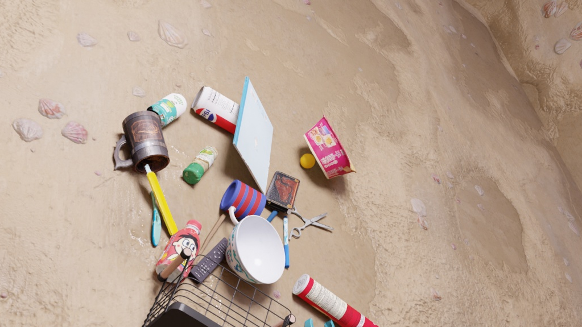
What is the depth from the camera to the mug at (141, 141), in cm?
109.1
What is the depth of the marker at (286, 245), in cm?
121.8
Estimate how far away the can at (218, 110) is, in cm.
129.2
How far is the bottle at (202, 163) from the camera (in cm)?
117.7
